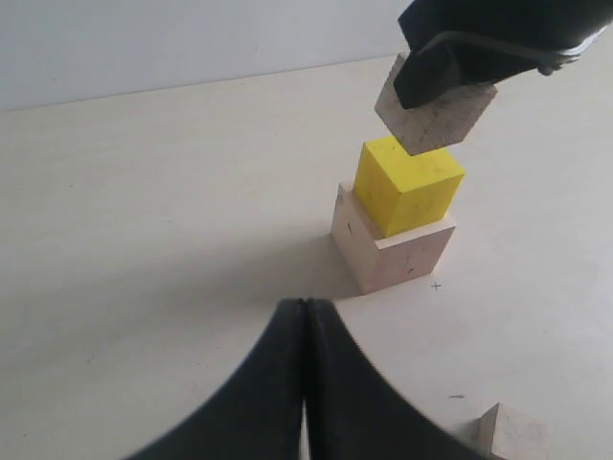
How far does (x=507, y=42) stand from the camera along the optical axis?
219 mm

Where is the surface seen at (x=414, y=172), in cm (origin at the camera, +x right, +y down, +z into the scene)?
(8.5, -2.8, 36.6)

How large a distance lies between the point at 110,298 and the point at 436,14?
1.179 ft

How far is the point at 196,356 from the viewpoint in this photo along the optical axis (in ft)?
1.324

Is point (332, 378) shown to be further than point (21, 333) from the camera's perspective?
No

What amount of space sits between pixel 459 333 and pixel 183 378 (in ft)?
0.812

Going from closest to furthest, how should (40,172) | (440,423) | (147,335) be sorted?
(440,423), (147,335), (40,172)

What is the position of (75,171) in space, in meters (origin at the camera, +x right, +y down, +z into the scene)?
(-0.255, -0.042, 0.529)

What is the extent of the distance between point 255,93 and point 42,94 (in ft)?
0.856

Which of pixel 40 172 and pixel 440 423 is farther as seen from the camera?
pixel 40 172

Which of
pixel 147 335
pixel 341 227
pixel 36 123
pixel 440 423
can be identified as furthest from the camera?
pixel 36 123

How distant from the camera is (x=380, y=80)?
0.683m

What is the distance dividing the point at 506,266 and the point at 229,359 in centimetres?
29.2

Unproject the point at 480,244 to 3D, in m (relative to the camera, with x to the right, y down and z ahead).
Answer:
(0.187, 0.038, 0.504)

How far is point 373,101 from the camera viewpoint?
25.61 inches

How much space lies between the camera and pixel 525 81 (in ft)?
2.319

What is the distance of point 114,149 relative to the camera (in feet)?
1.822

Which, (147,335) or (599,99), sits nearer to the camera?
(147,335)

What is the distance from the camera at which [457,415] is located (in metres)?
0.389

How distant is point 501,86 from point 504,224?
268 mm

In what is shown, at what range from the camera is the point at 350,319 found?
1.431ft

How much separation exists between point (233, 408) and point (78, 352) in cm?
38.5

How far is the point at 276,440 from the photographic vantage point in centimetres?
6.2
